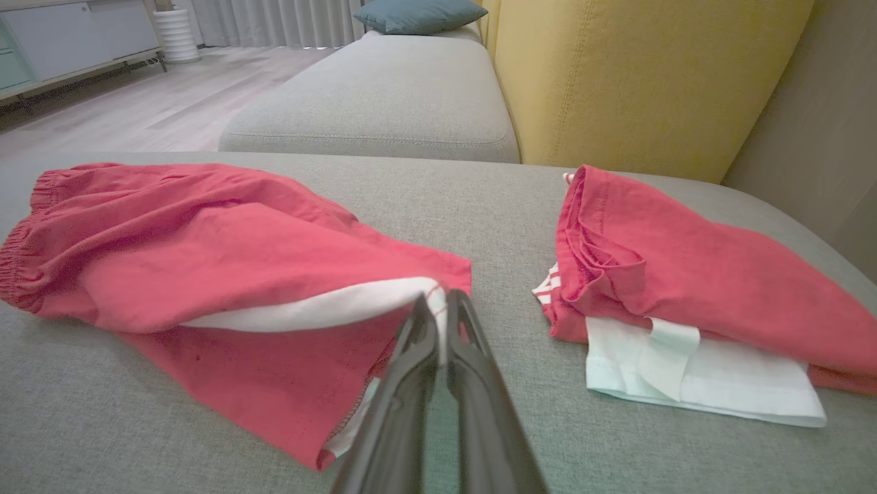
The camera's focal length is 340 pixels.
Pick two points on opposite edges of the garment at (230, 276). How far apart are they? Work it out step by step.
Actual size ≈ 12.7 cm
Opposite edges: (175, 378), (284, 177)
Apparent size = √((284 − 175)² + (378 − 177)²) = 229 px
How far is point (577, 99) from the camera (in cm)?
47.3
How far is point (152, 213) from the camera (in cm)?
18.7
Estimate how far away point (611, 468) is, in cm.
15.8
